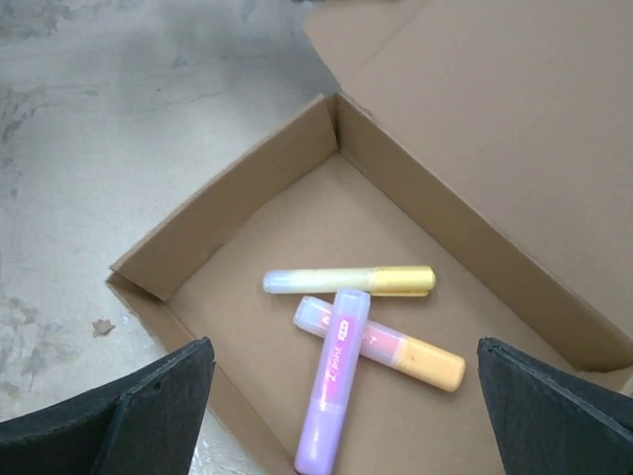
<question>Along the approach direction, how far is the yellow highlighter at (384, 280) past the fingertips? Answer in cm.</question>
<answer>11.7</answer>
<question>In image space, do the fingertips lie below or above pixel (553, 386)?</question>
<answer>above</answer>
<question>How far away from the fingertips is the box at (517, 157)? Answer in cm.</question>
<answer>19.5</answer>
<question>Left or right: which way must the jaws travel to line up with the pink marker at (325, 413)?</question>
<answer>left</answer>
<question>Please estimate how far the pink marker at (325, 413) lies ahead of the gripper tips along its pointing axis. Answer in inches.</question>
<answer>1.5</answer>
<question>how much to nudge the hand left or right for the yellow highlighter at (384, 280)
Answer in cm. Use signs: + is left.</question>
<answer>-2.4</answer>
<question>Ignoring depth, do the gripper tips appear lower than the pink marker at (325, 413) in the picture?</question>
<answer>no</answer>
